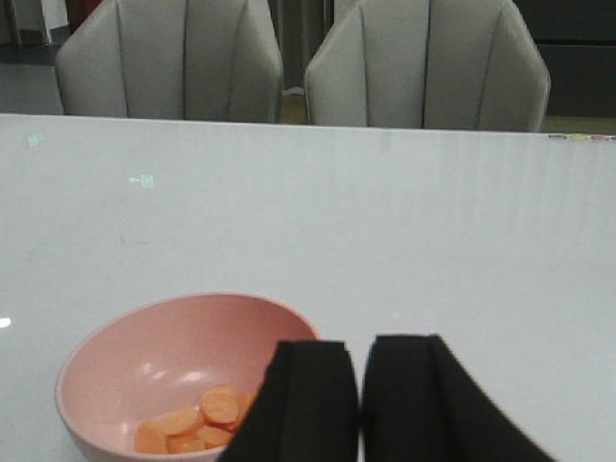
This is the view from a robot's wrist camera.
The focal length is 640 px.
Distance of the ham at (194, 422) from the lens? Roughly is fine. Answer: ~36 cm
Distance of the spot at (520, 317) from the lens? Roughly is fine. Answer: ~47 cm
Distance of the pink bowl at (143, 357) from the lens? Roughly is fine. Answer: ~39 cm
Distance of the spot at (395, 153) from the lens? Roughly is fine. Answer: ~81 cm
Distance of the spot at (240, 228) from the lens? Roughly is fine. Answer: ~62 cm
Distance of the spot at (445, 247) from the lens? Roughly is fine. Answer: ~57 cm
